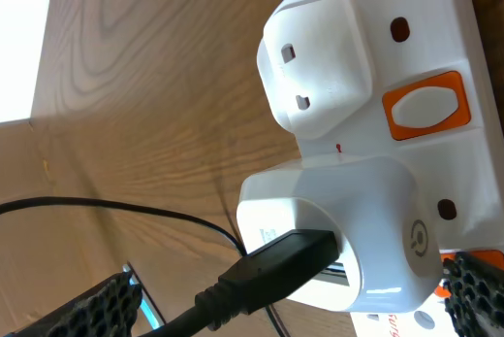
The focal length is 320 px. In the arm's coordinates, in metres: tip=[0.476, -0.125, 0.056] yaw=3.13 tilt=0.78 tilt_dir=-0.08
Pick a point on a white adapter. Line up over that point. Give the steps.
White adapter: pixel (361, 223)
Going straight down, the gripper lands at: (299, 274)
Offset right in the picture ~ 0.019 m
Offset up in the picture ~ 0.026 m
Picture right, in the arm's axes = (cos(yaw), sin(yaw)) = (cos(3.13), sin(3.13)) = (-1.000, 0.012)
Picture up, in the arm's axes = (-sin(yaw), cos(yaw)) = (-0.012, -1.000)
Move = offset right * picture right + offset up * picture up = 0.019 * (-1.000, 0.012) + 0.026 * (-0.012, -1.000) = (-0.019, -0.026) m
New position = tip + move = (0.476, -0.125) + (-0.019, -0.026) = (0.457, -0.151) m
Distance to move = sqrt((-0.019)**2 + (-0.026)**2) = 0.032 m
Already lined up (within 0.02 m)? 0.032 >= 0.02, so no
